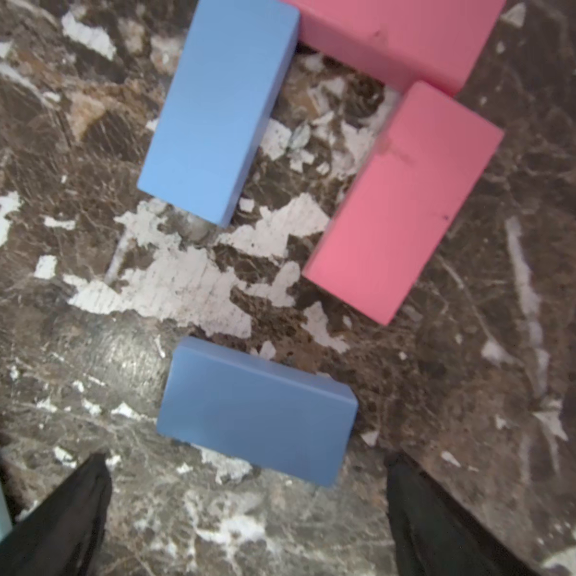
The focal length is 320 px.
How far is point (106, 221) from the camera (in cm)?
11.6
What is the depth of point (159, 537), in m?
0.128
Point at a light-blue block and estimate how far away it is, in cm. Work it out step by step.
Location: (241, 41)
Edges: (170, 85), (267, 119)
Apparent size = √((267 − 170)² + (119 − 85)²) = 103 px
Real size ≈ 3.0 cm
Depth = focal length × real size ÷ apparent size = 320 × 3.0 ÷ 103 = 9.3 cm
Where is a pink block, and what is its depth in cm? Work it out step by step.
Location: (437, 145)
Edges: (358, 176), (446, 230)
Apparent size = √((446 − 358)² + (230 − 176)²) = 103 px
Real size ≈ 2.9 cm
Depth = focal length × real size ÷ apparent size = 320 × 2.9 ÷ 103 = 9.0 cm
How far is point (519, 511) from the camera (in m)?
0.117
